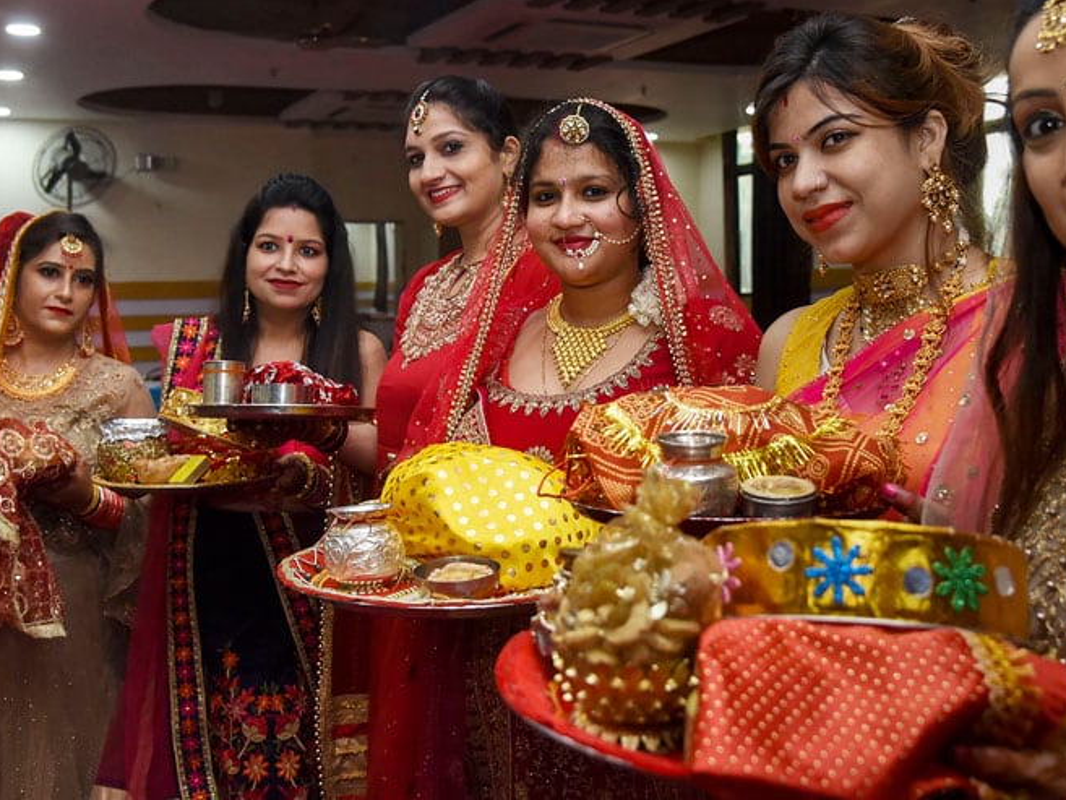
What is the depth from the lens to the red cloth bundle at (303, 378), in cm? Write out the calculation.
Edge pixels: (245, 386), (356, 390)
Actual span across the line of sight ≈ 24.9 cm
Span in the image = √((356 - 245)² + (390 - 386)²) = 111 px
Focal length ≈ 1250 px
Depth = focal length × actual span / span in the image = 1250 × 24.9 / 111 = 280.4 cm
